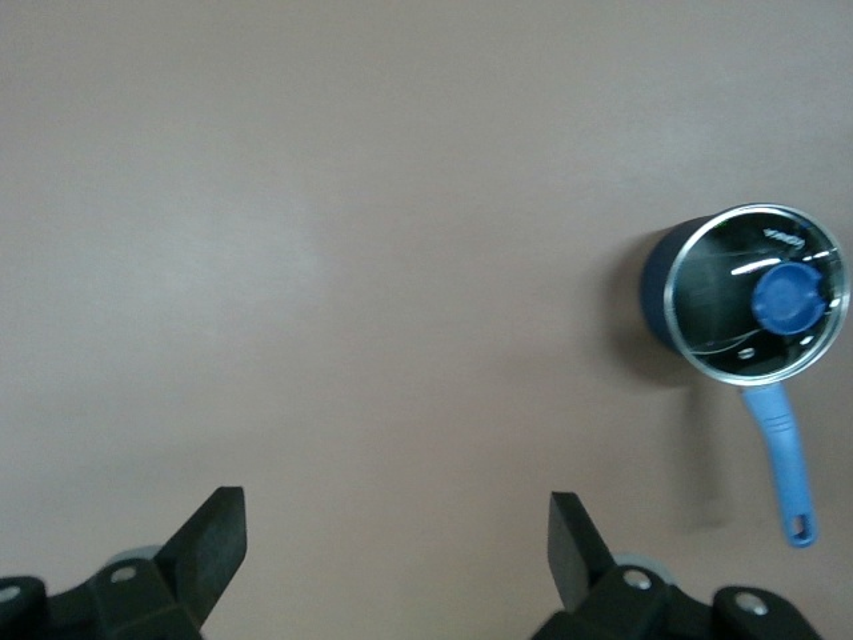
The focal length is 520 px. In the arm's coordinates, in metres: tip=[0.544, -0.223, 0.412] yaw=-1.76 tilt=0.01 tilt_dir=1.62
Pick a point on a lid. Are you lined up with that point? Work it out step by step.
Lid: at (775, 292)
Spot straight below the gripper: (426, 347)
Gap right in the picture ≈ 0.306 m
Gap up in the picture ≈ 0.059 m
Picture right, in the arm's axes = (cos(yaw), sin(yaw)) = (cos(-1.76), sin(-1.76)) = (-0.188, -0.982)
Picture up, in the arm's axes = (-sin(yaw), cos(yaw)) = (0.982, -0.188)
Move = gap right * picture right + gap up * picture up = 0.306 * (-0.188, -0.982) + 0.059 * (0.982, -0.188) = (0.000, -0.312) m
New position = tip + move = (0.544, -0.223) + (0.000, -0.312) = (0.544, -0.535) m
Distance to move = sqrt(0.000^2 + (-0.312)^2) = 0.312 m
Lined up (within 0.02 m)? 0.312 >= 0.02, so no
